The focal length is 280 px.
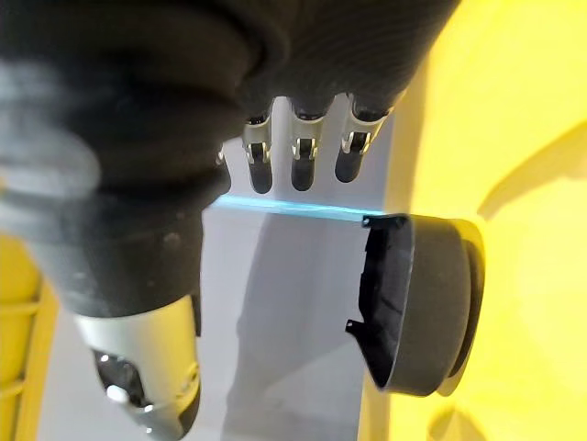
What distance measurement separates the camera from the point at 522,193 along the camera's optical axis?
162mm

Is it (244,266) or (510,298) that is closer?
(510,298)

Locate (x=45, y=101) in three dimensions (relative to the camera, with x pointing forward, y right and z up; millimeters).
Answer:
(34, -30, 16)

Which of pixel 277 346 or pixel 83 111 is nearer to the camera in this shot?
pixel 83 111

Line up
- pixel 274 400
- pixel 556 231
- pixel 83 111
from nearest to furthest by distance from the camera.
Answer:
pixel 83 111, pixel 556 231, pixel 274 400

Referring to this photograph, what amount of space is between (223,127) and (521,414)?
8.58 inches

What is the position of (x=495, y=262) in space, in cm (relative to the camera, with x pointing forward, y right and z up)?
(18.5, 13.9, -2.1)

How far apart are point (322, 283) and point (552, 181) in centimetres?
60.6

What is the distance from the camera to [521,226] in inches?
6.44

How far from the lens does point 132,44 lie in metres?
0.032

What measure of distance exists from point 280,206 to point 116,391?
0.703m

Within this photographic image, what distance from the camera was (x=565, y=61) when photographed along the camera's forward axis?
13.3cm

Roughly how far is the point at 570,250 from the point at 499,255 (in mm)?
49

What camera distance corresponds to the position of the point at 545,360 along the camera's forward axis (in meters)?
0.145

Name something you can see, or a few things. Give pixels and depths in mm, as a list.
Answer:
- dark ribbed cover [118,138]: 38 mm

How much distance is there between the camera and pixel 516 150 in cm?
16.6

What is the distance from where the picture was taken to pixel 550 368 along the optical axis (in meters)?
0.141

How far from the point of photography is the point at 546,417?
13.8cm
